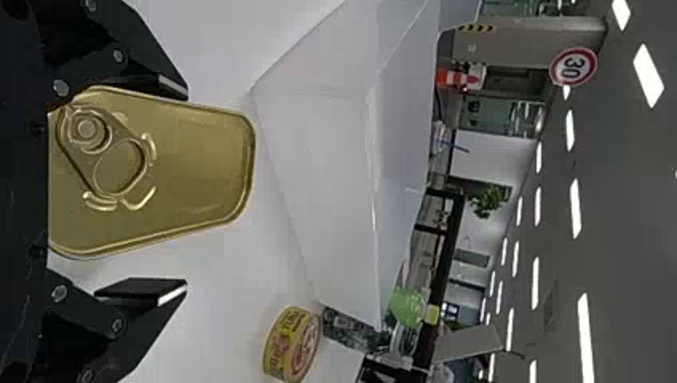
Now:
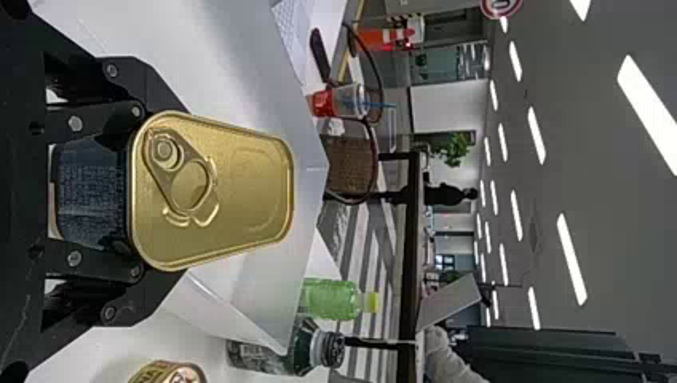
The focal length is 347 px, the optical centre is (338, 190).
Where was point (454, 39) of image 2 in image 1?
[510, 93]
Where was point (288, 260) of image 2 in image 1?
[385, 260]
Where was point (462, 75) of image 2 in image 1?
[509, 131]
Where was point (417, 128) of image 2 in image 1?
[453, 171]
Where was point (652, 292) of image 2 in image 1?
out of view
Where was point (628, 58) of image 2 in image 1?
out of view
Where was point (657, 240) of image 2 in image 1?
out of view
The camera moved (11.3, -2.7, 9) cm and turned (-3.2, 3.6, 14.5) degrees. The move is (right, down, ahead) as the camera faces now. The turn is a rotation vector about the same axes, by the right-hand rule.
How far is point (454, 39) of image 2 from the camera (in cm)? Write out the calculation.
Same point in image 1: (510, 93)
Lens distortion: small
Corrected for the turn = (510, 93) rotated by (3.2, -3.6, -14.5) degrees = (455, 37)
Shift in y = 37 - 39 = -2 px, too small to triangulate
Depth by eye ≈ 705.6 cm
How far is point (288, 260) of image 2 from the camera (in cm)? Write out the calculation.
Same point in image 1: (385, 260)
Lens distortion: small
Corrected for the turn = (385, 260) rotated by (3.2, -3.6, -14.5) degrees = (376, 229)
Shift in x = 376 - 288 = 88 px
Pixels from centre = 376 - 338 = 38 px
Depth = (focal length * move right - pixels from centre * move ahead) / shift = (347 * 11.3 - 38 * 9) / 88 = (3921.1 - 342) / 88 = 3579.1 / 88 = 40.7 cm
